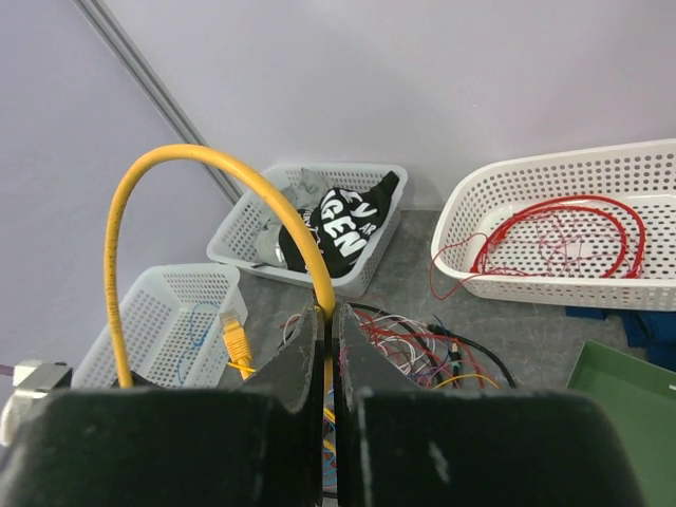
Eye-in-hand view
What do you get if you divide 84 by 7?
Dividing 84 by 7 gives 12.
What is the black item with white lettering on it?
A piece of black fabric
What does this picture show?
A gripper holds a looped yellow cable above a grey surface with white perforated baskets, a tangle of coloured wires and a green tray.
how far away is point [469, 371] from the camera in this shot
22.3 inches
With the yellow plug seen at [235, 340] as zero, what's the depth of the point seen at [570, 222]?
14.6 inches
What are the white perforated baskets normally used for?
Storing and sorting items
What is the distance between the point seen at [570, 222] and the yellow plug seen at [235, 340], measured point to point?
22.3 inches
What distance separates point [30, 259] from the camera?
26.9 inches
